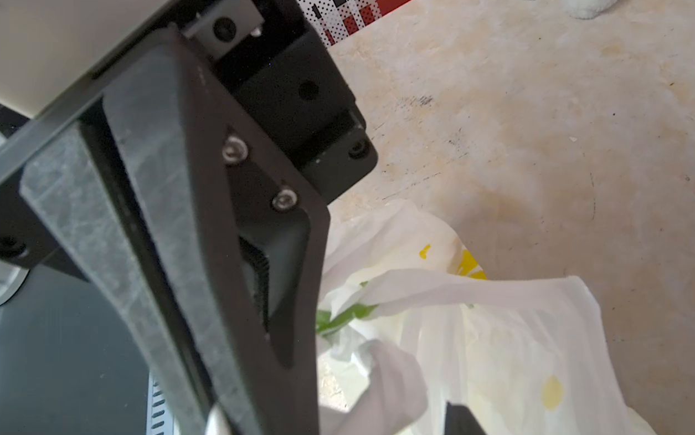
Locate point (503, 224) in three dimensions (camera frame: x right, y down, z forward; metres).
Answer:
(0.160, 0.007, 0.370)

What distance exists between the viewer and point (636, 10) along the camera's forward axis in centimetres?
40.7

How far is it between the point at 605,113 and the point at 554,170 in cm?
7.8

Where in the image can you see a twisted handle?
(385,389)

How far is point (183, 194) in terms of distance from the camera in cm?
7.1

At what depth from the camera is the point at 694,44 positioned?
1.192ft

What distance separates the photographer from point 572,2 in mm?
429

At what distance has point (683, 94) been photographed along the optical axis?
0.35 metres

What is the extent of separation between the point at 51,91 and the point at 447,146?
0.39 metres

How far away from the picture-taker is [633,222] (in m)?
0.32

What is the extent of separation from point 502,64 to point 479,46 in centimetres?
4.4

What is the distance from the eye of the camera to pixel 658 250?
0.30 meters

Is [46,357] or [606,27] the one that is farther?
[46,357]

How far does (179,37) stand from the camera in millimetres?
90

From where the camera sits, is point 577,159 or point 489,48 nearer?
point 577,159

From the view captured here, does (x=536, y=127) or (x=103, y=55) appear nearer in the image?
(x=103, y=55)

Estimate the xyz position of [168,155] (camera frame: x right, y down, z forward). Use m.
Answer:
(-0.034, -0.011, 0.074)

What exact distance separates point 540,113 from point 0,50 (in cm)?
43.7
